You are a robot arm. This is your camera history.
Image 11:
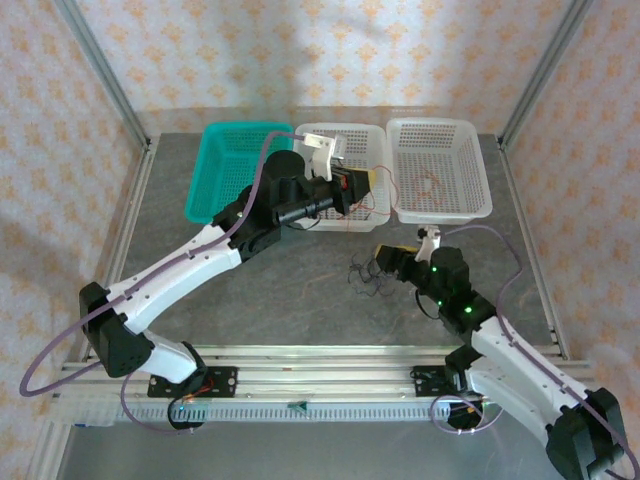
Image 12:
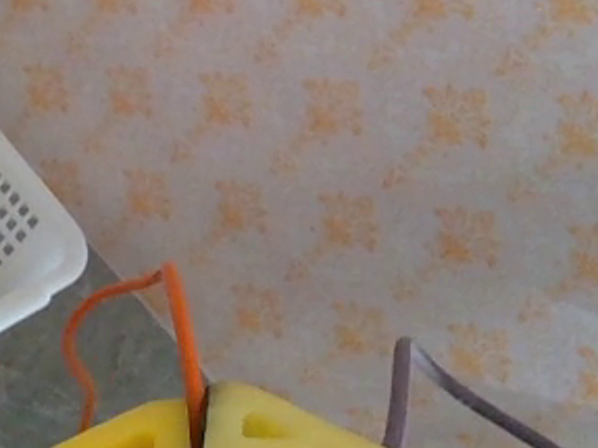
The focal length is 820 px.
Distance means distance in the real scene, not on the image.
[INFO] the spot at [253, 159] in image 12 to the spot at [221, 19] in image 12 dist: 12.0 centimeters
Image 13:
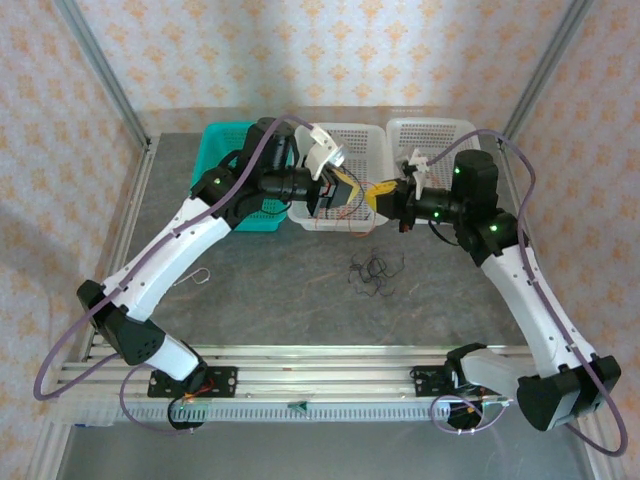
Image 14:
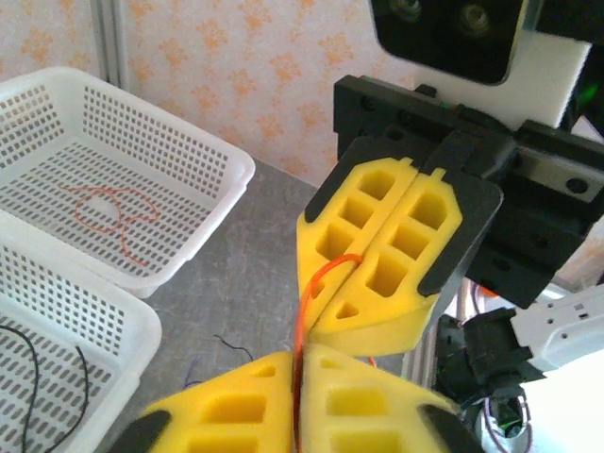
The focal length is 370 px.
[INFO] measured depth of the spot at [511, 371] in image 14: 40.9 centimeters
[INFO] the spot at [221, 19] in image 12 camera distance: 66.2 centimeters
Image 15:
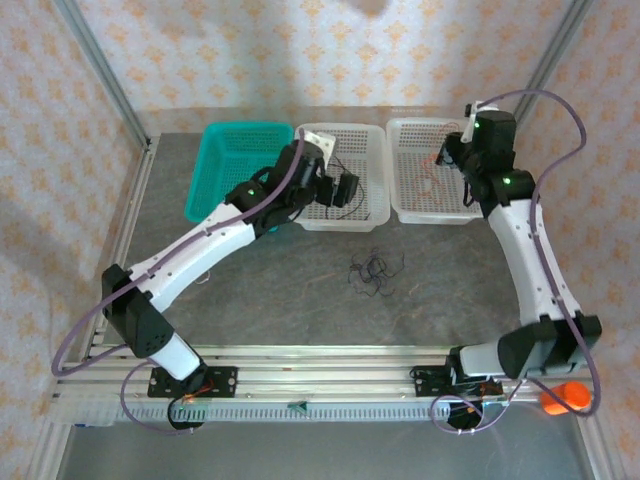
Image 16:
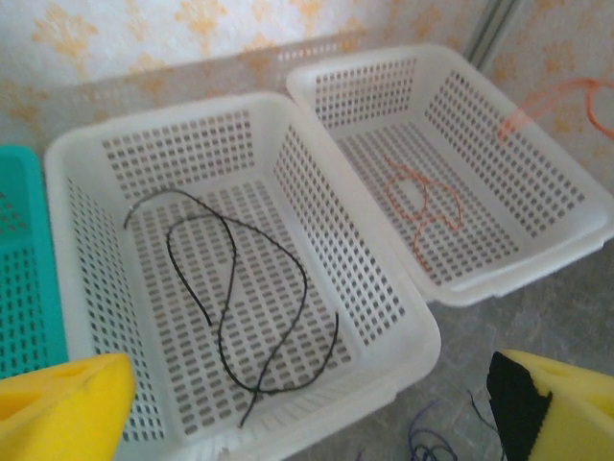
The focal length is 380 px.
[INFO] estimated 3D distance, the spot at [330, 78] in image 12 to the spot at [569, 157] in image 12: 18.4 centimeters
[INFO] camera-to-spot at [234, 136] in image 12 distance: 69.3 centimeters
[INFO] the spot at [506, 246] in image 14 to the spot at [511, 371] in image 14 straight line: 34.6 centimeters
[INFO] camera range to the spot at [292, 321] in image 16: 39.7 centimeters
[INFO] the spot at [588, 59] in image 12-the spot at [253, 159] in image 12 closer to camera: The spot at [588, 59] in image 12
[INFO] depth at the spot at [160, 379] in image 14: 41.9 centimeters
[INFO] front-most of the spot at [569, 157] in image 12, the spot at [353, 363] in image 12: The spot at [569, 157] in image 12
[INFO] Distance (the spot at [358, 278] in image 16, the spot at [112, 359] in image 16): 30.2 centimeters
